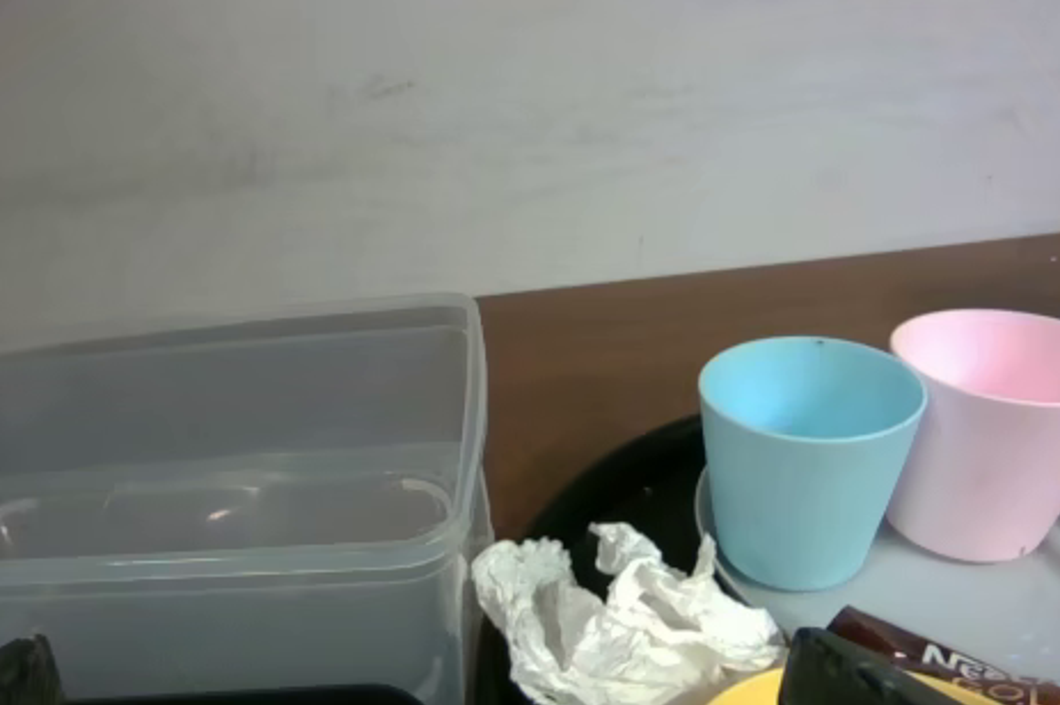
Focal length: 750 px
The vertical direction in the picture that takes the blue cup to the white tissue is down.
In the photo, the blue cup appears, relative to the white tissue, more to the right.
